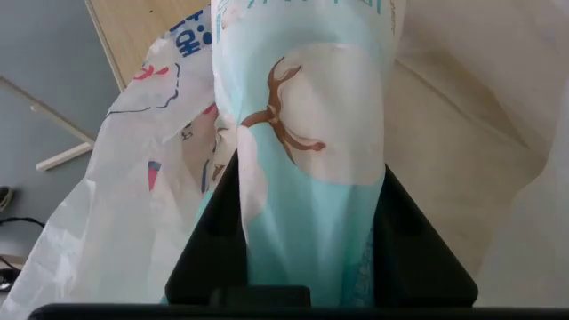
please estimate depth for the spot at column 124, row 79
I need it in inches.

About 9.6 in from the camera.

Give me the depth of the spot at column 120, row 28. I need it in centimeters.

I'd say 26.7 cm.

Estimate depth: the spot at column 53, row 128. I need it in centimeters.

It's about 144.4 cm away.

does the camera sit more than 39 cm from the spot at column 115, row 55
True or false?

False.

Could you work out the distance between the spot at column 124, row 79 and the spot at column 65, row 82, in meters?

Looks like 1.731 m.

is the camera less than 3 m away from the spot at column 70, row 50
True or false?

True.

